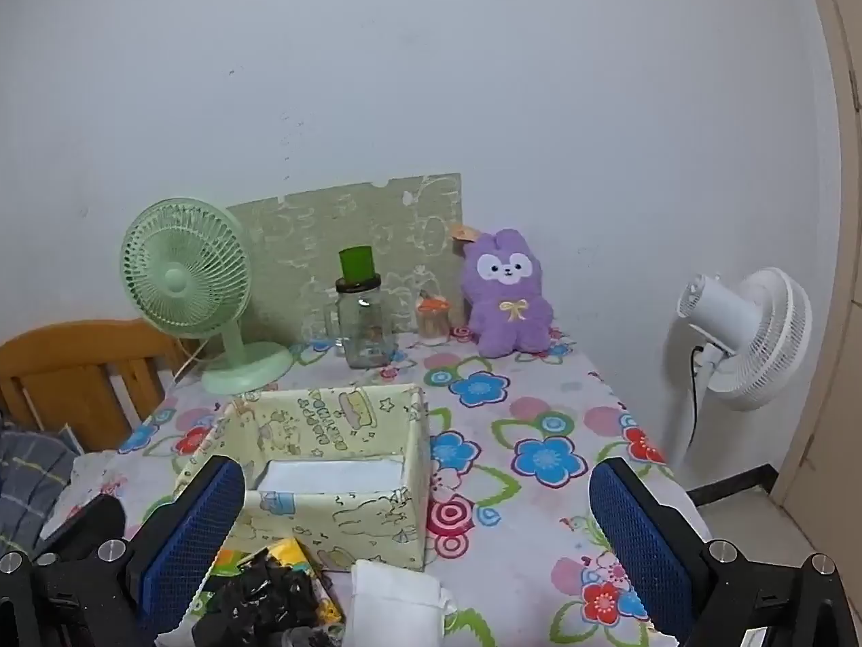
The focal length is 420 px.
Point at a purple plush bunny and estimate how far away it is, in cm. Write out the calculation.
Position in the image: (511, 315)
Edge pixels: (469, 300), (540, 287)
Apparent size = √((540 - 469)² + (300 - 287)²) = 72 px
Physical size ≈ 11.9 cm
Distance from the camera = focal length · physical size / apparent size = 420 · 11.9 / 72 = 69.4 cm
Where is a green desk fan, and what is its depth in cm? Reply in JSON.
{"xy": [183, 251], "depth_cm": 50.1}
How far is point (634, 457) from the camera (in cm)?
39.1
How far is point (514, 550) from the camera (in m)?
0.32
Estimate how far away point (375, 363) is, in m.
0.67
